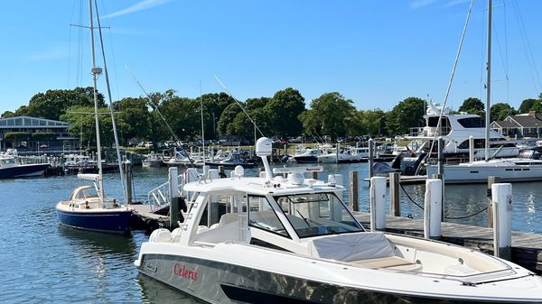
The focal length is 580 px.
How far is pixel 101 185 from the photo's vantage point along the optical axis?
902 inches

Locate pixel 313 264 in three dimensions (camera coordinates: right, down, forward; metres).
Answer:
(0.67, 1.75, 8.98)

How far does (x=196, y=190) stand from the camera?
12.3m

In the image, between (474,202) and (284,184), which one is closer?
(284,184)

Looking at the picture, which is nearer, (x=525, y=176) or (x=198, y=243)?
(x=198, y=243)

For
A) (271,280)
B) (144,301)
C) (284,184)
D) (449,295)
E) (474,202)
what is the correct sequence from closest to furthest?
(449,295) < (271,280) < (284,184) < (144,301) < (474,202)

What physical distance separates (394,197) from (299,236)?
8.92m

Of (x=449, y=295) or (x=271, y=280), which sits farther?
(x=271, y=280)

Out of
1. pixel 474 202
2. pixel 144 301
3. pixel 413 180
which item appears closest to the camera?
pixel 144 301

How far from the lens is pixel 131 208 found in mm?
23344

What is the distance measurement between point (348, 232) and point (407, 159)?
3460 cm

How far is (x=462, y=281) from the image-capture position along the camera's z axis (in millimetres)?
8016

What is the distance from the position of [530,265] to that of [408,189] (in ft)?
88.5

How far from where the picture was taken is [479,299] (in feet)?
25.0

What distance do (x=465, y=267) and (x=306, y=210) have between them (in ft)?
9.68

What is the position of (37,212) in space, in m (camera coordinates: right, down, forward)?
(-13.04, 3.38, 32.34)

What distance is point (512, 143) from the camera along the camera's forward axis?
52.3m

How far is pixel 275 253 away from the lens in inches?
383

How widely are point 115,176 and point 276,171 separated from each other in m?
55.8

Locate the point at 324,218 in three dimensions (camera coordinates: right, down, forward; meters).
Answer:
(1.00, 1.24, 10.76)

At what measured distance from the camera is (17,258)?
19.3 meters

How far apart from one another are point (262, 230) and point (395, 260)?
95.3 inches

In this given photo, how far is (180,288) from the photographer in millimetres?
12297
